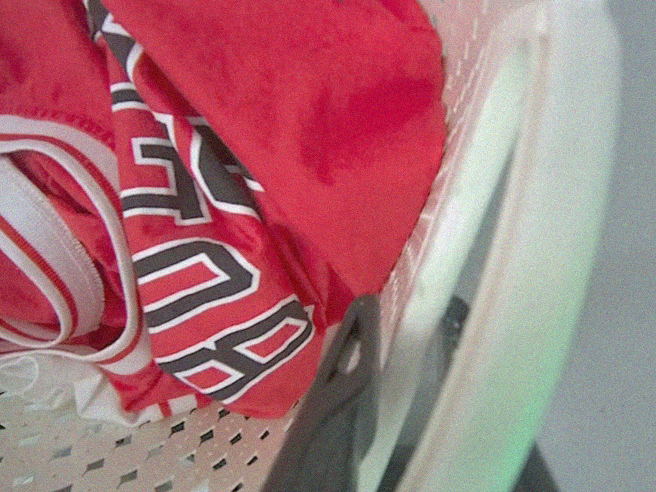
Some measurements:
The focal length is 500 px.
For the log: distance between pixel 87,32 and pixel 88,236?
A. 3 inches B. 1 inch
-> A
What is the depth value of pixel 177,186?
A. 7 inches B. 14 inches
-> A
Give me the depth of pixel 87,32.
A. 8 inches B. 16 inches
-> A
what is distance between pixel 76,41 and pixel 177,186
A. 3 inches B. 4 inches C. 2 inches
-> A
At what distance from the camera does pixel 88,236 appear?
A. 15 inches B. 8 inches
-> B
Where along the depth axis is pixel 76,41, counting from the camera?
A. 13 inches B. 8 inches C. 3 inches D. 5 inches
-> B
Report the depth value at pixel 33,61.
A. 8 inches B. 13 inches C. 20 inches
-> A
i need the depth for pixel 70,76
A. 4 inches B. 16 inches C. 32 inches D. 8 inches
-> D
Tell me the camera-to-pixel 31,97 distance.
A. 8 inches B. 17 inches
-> A
